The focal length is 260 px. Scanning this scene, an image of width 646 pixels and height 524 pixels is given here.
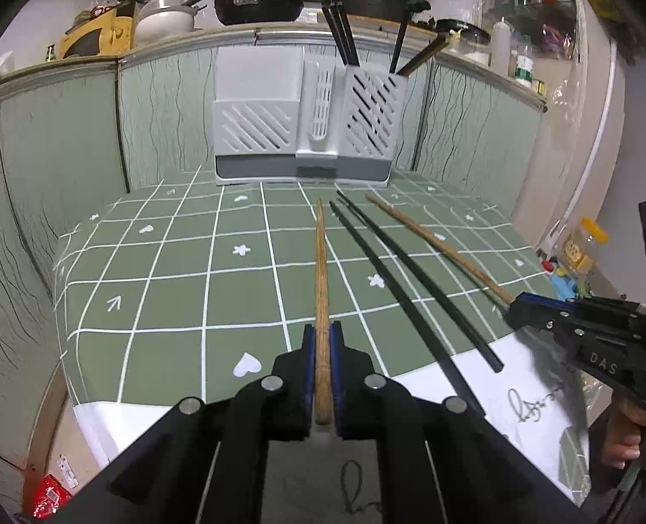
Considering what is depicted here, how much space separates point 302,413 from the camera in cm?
6.8

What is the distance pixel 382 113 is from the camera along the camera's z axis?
293 millimetres

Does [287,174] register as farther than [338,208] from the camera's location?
Yes

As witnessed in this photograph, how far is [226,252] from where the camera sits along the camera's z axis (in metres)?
0.20

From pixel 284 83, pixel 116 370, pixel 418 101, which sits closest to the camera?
pixel 116 370

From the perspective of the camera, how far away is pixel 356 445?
9.7 centimetres

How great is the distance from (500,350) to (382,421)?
0.457 ft

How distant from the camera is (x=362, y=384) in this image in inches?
3.02

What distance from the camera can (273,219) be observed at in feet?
0.81

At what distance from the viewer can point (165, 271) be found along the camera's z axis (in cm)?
17.2

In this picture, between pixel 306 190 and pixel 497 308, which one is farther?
pixel 306 190

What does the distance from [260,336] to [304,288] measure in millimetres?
47

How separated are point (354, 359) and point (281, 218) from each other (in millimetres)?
181

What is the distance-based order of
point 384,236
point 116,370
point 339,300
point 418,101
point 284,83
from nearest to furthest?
point 116,370, point 339,300, point 384,236, point 284,83, point 418,101

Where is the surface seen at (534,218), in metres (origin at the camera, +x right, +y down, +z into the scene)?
(0.701, -0.150, 0.649)

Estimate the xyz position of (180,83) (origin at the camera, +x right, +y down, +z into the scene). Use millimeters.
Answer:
(-382, -491, 508)

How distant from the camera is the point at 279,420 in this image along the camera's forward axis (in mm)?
65

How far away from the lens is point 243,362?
0.13m

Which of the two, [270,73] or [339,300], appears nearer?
[339,300]

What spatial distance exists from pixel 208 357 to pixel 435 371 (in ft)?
0.42

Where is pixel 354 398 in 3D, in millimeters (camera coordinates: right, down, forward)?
(10, 42, 73)

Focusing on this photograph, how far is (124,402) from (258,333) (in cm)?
8.9

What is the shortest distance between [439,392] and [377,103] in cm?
31.9
